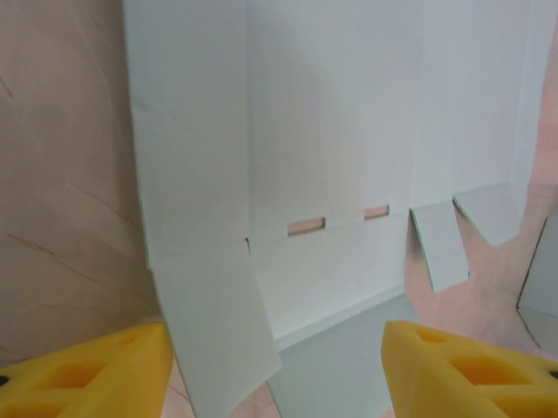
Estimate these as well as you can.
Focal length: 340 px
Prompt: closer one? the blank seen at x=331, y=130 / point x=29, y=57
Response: It looks like point x=29, y=57 is nearer.

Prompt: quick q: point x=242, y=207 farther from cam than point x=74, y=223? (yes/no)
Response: Yes

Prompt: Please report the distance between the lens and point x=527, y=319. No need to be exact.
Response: Close to 13 inches.

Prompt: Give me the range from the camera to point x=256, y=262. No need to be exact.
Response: I'd say 5 inches.

